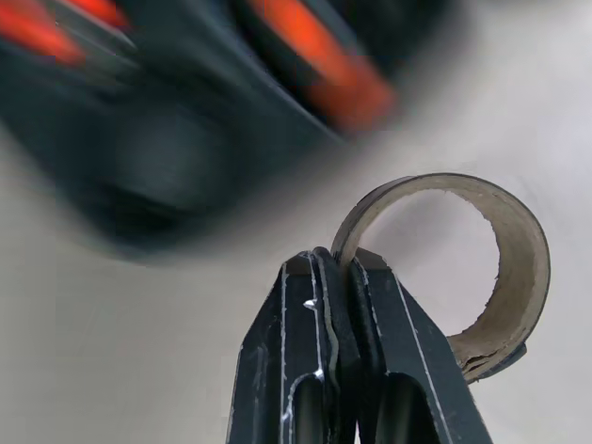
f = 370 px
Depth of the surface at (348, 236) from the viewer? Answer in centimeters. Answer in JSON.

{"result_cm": 8.9}

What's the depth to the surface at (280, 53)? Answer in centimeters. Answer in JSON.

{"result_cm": 12.2}

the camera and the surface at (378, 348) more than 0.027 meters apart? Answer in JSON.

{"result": true}

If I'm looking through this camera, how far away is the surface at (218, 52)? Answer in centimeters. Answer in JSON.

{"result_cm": 12.4}

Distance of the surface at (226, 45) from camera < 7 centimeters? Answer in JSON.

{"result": false}

